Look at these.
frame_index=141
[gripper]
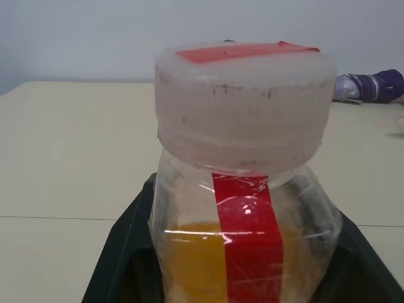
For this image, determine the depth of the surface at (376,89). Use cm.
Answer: 45
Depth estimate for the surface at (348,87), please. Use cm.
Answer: 45
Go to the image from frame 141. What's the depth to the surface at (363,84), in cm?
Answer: 45
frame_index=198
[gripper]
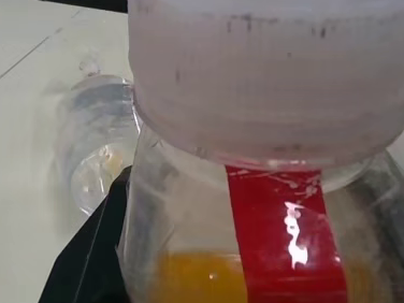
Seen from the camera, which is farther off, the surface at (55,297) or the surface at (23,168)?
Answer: surface at (23,168)
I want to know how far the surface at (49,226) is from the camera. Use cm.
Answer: 25
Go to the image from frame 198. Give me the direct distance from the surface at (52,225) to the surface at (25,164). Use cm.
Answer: 7
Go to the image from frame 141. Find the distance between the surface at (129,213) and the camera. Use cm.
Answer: 7
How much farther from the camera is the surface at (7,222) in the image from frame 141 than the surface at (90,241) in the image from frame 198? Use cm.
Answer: 15
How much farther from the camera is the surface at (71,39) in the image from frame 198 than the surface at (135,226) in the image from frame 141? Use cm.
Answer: 42
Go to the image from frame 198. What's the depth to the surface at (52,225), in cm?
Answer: 25
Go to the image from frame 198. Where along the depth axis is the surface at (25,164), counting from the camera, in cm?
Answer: 30
